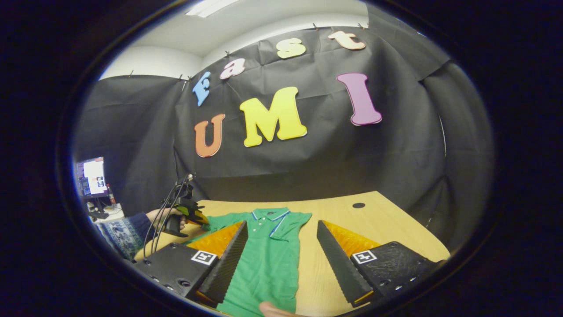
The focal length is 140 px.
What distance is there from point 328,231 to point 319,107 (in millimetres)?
630

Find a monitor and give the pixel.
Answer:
(91, 176)

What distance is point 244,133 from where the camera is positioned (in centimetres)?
76.0

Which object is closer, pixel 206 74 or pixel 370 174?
pixel 370 174

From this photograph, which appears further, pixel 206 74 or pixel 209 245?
pixel 206 74

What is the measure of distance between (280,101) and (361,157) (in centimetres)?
51.9

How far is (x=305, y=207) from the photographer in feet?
1.980

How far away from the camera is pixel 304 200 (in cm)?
67.9

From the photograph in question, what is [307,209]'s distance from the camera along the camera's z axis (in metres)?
0.578

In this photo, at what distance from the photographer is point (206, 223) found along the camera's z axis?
45.1cm

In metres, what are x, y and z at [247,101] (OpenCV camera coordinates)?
(-0.208, -0.409, 0.756)

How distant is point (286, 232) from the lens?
0.396m

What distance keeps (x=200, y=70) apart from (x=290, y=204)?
5.723ft

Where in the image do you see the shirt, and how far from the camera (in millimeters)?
(268,255), 300 millimeters

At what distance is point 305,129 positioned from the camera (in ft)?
2.101

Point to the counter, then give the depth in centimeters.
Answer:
(387, 224), 30.6 centimeters

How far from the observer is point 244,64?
0.794 metres

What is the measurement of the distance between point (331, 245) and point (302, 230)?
365mm

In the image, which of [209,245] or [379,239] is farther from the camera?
[379,239]

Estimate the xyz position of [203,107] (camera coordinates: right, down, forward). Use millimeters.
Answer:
(-623, -489, 911)
